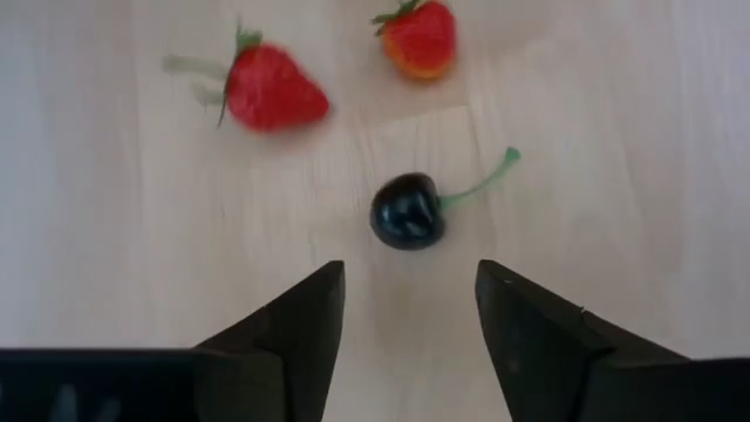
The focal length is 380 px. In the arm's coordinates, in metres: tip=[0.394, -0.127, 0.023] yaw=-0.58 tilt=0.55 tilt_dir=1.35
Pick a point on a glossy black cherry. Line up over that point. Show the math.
Glossy black cherry: pixel (408, 211)
Going straight down, the gripper lands at: (423, 280)
Error right in the image ≈ -0.003 m
Error up in the image ≈ 0.023 m
Image right, in the arm's axes = (cos(yaw), sin(yaw)) = (cos(-0.58), sin(-0.58)) = (0.836, -0.548)
Image up, in the arm's axes = (-sin(yaw), cos(yaw)) = (0.548, 0.836)
Move = error right * image right + error up * image up = -0.003 * (0.836, -0.548) + 0.023 * (0.548, 0.836) = (0.010, 0.021) m
Goal = tip + move = (0.394, -0.127) + (0.010, 0.021) = (0.404, -0.106) m
Length of the move = sqrt(0.010^2 + 0.021^2) = 0.023 m
Lined up before moving (within 0.02 m)? 0.023 >= 0.02, so no
